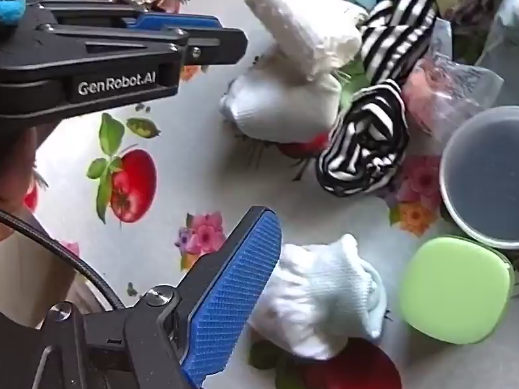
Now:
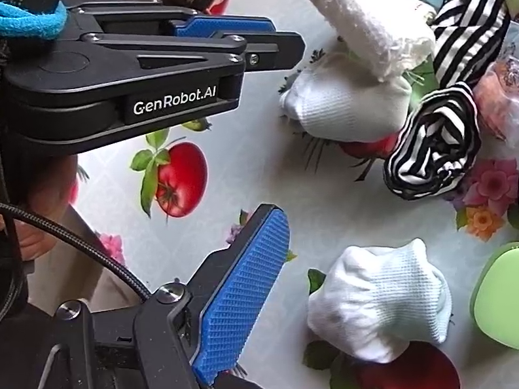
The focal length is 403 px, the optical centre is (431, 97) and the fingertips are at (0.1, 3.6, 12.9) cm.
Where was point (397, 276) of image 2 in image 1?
[328, 271]
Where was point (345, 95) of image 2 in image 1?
[277, 95]
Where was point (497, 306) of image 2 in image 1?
[424, 300]
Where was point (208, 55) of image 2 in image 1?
[149, 44]
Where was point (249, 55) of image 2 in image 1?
[191, 48]
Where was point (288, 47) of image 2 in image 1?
[230, 43]
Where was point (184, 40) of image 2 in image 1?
[131, 32]
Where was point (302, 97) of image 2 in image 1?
[238, 99]
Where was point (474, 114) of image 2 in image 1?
[401, 111]
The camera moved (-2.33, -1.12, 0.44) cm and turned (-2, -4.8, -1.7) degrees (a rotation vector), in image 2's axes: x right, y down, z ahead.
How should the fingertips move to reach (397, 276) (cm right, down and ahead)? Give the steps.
In image 1: (328, 271)
Lens distortion: too large to triangulate
Depth by eye: about 20.3 cm
Right of the camera: about -1.9 cm
Down from the camera: about 9.7 cm
From the fingertips = (right, down, depth) - fingertips = (-1.9, 9.7, 20.3) - (0.1, 3.6, 12.9) = (-2.0, 6.1, 7.4) cm
Between the fingers? no
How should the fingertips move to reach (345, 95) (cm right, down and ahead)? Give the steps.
In image 1: (277, 95)
Lens distortion: too large to triangulate
Depth by eye: about 24.1 cm
Right of the camera: about -5.3 cm
Down from the camera: about -0.1 cm
From the fingertips = (right, down, depth) - fingertips = (-5.3, -0.1, 24.1) - (0.1, 3.6, 12.9) = (-5.4, -3.7, 11.2) cm
Between the fingers? no
